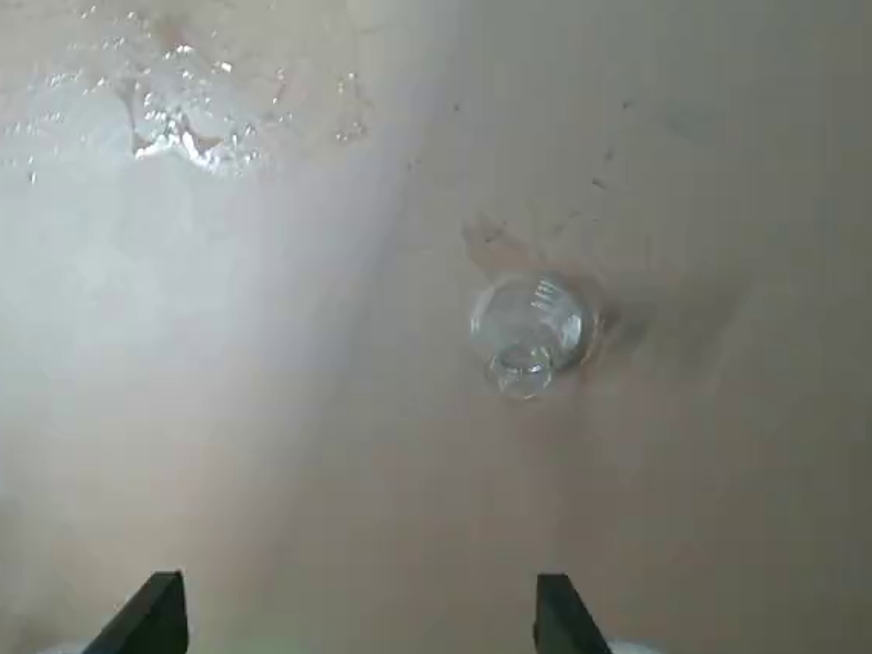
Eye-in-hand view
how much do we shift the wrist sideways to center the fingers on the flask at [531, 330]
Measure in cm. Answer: right by 11.5 cm
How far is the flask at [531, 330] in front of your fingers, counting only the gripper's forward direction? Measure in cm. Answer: 33.3 cm
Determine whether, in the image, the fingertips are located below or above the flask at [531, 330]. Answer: below
